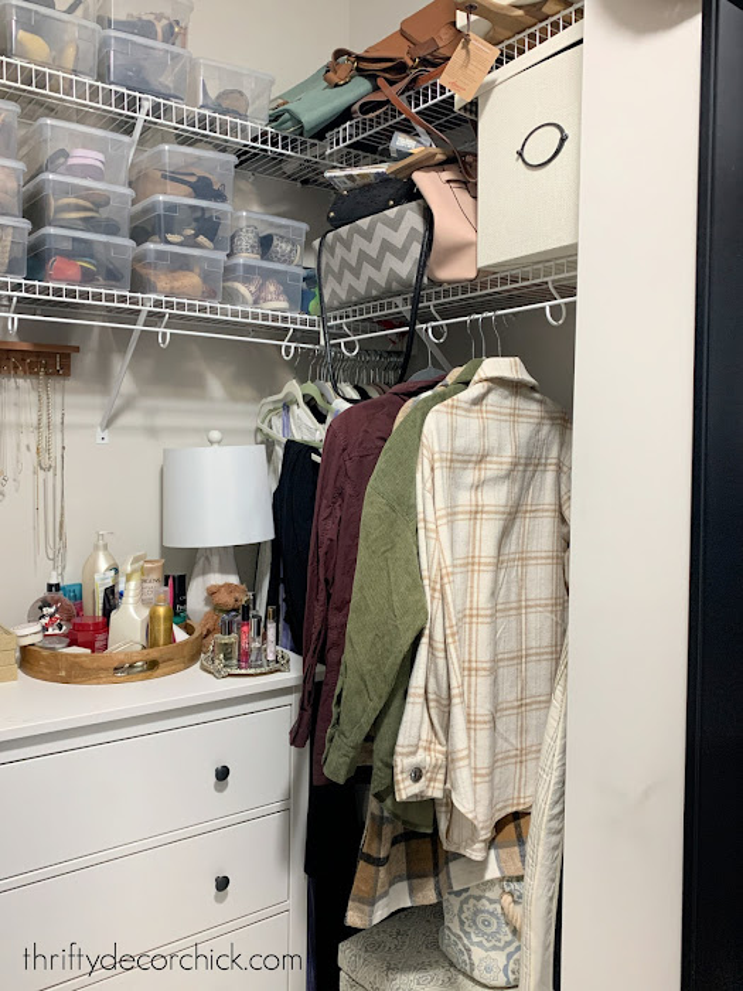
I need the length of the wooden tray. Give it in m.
~0.35 m
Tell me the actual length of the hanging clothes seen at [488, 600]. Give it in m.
~0.89 m
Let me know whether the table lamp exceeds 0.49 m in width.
no
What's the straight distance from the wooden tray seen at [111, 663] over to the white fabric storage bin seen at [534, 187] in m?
~1.18 m
